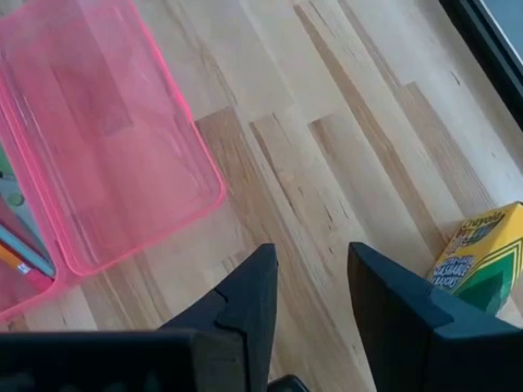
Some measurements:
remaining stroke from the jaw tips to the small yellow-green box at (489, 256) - 10.6 cm.
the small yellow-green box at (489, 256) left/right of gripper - Right.
